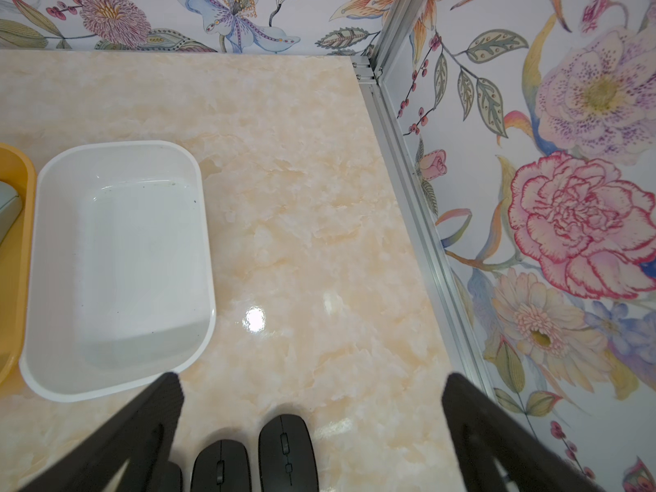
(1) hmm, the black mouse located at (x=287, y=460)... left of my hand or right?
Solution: Left.
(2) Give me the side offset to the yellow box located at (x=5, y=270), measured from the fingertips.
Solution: 345mm left.
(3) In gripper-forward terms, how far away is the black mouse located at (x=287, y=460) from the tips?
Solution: 93mm.
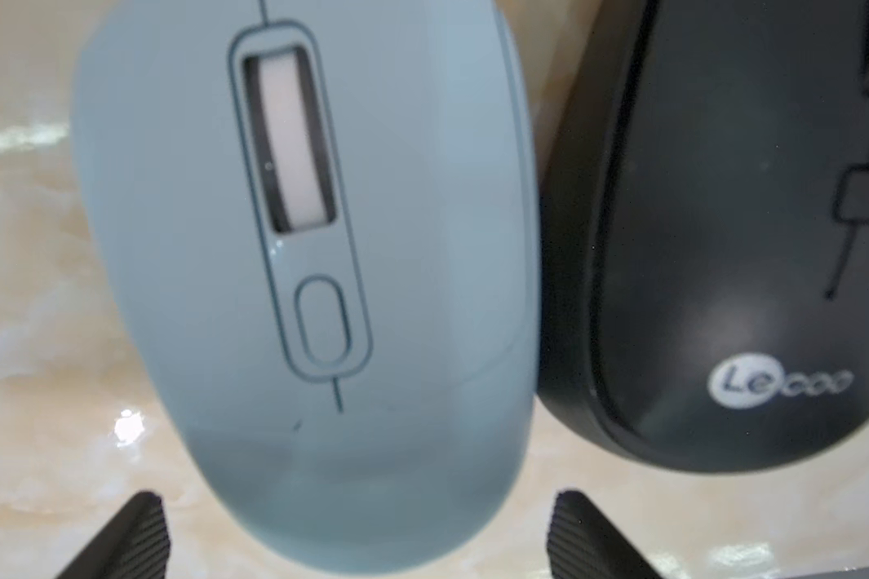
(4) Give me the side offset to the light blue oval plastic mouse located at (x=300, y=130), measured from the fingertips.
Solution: 7mm left.
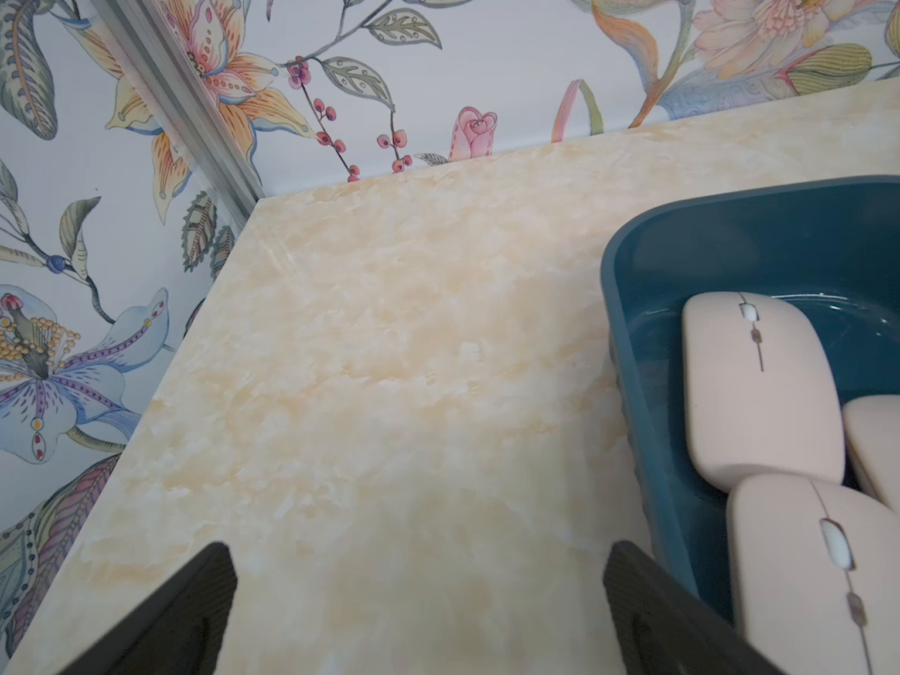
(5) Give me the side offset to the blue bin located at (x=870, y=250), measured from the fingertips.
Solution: 224mm right.
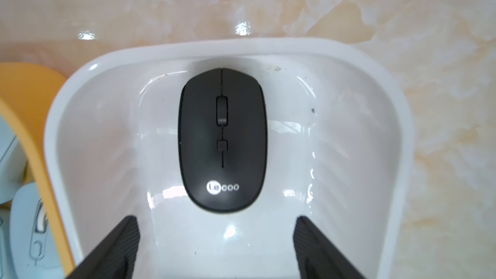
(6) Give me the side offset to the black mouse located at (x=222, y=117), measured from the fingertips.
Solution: 2mm right.
